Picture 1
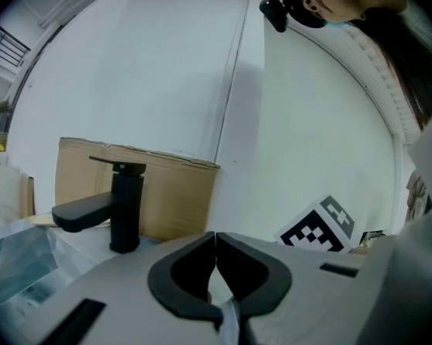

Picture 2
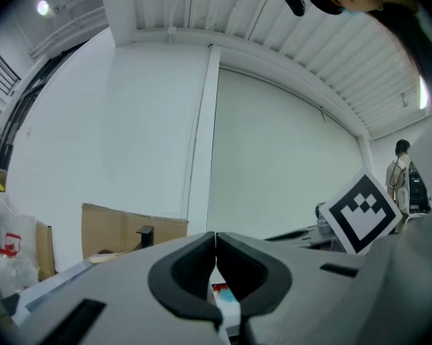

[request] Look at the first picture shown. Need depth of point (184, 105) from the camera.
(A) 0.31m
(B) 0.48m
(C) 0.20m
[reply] A
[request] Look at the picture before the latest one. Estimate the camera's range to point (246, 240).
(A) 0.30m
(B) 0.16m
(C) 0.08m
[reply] C
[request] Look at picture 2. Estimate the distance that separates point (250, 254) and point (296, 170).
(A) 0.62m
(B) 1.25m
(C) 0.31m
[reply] B
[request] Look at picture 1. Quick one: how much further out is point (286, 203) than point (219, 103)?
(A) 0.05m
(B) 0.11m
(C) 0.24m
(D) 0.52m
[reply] C
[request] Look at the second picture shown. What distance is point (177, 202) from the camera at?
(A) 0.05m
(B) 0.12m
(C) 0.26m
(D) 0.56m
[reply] D
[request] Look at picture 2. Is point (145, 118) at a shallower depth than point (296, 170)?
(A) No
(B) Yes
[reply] B
